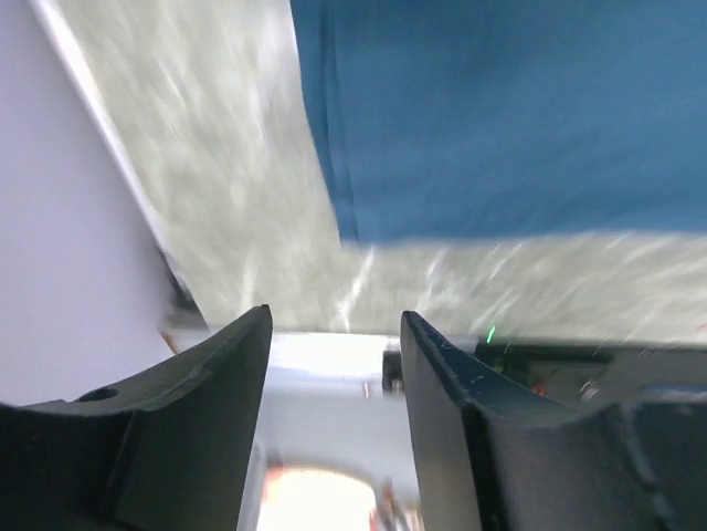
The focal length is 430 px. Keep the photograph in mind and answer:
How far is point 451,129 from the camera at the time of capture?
0.748 ft

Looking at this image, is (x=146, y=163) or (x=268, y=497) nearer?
(x=146, y=163)

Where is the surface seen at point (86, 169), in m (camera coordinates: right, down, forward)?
(-0.163, -0.061, 0.264)

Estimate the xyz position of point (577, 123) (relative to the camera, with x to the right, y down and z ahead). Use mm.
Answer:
(115, -74, 220)

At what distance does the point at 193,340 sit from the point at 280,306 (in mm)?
103

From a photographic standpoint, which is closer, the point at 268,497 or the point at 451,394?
the point at 451,394

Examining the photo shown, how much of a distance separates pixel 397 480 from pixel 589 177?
570 millimetres

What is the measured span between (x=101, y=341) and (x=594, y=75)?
33.8cm

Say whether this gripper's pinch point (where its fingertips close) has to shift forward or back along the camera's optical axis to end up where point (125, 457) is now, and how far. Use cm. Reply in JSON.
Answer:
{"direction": "back", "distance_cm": 9.2}

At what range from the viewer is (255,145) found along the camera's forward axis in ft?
0.80

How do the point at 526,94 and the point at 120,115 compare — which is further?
the point at 120,115

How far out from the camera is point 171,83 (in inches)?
8.68

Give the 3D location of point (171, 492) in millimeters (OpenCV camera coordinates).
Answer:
(-30, 38, 72)

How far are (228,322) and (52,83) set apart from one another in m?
0.22

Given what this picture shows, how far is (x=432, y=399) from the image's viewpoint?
95 millimetres

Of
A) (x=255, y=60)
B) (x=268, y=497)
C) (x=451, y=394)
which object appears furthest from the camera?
(x=268, y=497)

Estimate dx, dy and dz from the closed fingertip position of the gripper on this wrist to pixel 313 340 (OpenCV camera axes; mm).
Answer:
(-29, 46, 238)

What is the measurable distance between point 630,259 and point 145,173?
31.9 cm

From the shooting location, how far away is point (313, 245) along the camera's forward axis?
30.0cm

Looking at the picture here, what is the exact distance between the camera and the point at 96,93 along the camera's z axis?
229 millimetres

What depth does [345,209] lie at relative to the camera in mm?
274

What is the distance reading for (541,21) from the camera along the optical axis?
0.19 m

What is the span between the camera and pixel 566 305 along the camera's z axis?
32.8cm

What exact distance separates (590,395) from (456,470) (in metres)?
0.40

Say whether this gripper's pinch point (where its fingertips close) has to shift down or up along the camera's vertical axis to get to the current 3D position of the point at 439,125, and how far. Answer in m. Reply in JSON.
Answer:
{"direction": "up", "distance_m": 0.093}

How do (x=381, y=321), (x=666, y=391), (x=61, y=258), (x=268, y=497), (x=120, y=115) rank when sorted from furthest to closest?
(x=268, y=497)
(x=666, y=391)
(x=381, y=321)
(x=61, y=258)
(x=120, y=115)

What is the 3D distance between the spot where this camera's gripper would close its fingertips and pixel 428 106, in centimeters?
13.0
